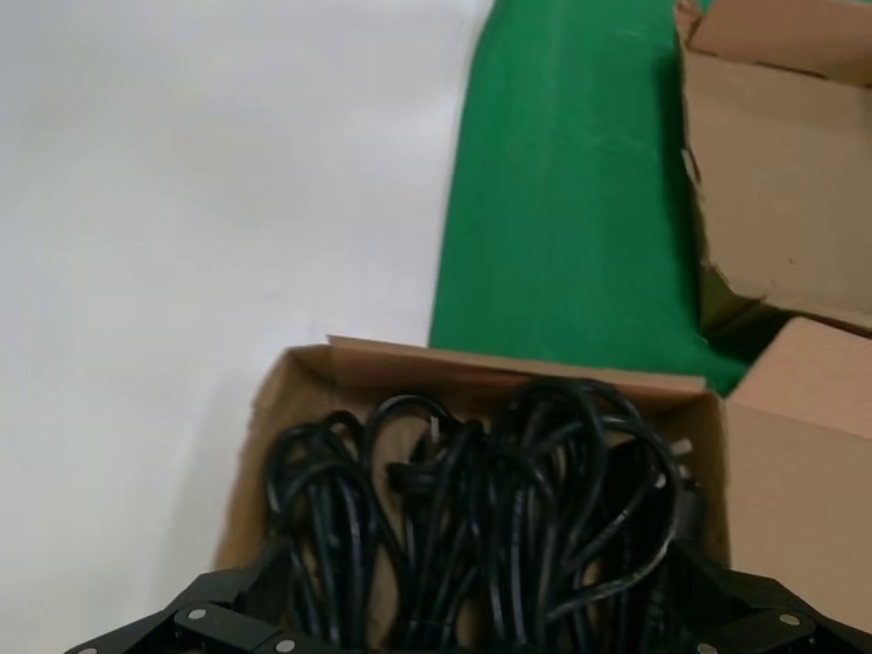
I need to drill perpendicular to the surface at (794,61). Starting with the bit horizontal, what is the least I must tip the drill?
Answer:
5°
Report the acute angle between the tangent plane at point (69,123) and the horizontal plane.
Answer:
0°
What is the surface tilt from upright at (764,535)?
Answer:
77°
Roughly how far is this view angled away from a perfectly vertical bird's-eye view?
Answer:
23°
